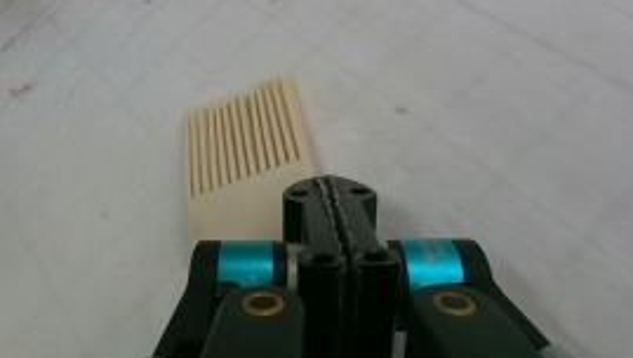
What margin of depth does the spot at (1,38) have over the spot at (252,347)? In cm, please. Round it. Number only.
13
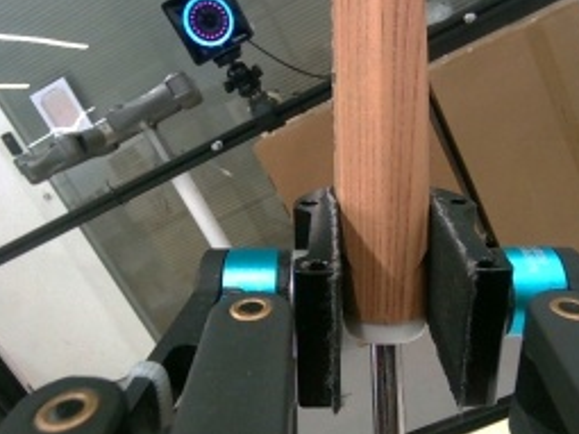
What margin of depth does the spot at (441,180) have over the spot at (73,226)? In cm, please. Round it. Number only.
54
